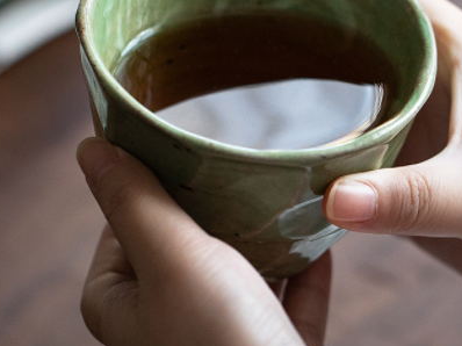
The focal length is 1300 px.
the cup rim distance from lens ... 298 millimeters
